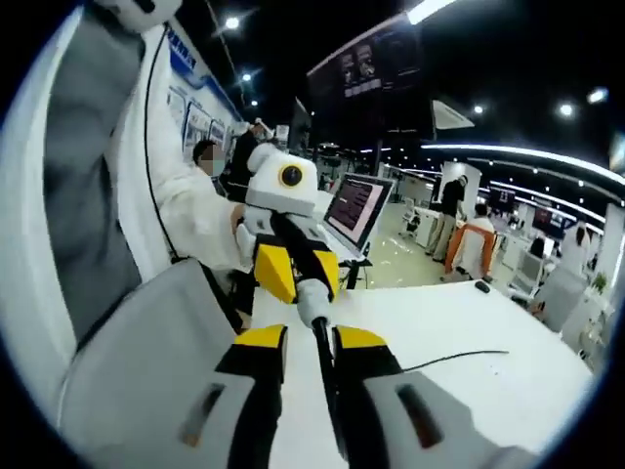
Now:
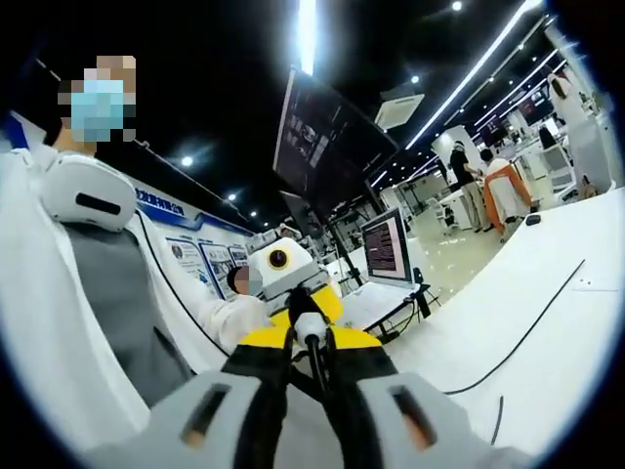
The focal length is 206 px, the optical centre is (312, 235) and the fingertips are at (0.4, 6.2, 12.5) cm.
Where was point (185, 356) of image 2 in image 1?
[118, 203]
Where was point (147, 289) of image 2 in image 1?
[121, 111]
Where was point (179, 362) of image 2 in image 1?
[109, 206]
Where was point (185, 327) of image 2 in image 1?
[135, 173]
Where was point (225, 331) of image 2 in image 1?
[172, 204]
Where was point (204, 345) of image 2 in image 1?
[144, 204]
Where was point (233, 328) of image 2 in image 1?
[182, 207]
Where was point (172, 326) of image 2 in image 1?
[123, 164]
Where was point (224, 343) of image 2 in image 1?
[164, 214]
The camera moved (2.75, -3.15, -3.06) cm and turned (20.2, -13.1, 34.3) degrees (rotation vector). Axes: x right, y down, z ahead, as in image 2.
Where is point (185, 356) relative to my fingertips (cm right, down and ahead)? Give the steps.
In image 1: (118, 203)
Lens distortion: too large to triangulate
Depth by eye ≈ 21.6 cm
Right of the camera ≈ -18.2 cm
Down from the camera ≈ 17.4 cm
Offset = (right, down, depth) - fingertips = (-18.2, 17.4, 21.6) - (0.4, 6.2, 12.5) = (-18.6, 11.2, 9.1) cm
Between the fingers? no
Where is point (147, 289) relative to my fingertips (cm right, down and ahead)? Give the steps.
In image 1: (121, 111)
Lens distortion: too large to triangulate
Depth by eye ≈ 22.0 cm
Right of the camera ≈ -23.7 cm
Down from the camera ≈ 7.9 cm
Offset = (right, down, depth) - fingertips = (-23.7, 7.9, 22.0) - (0.4, 6.2, 12.5) = (-24.1, 1.7, 9.5) cm
Between the fingers? no
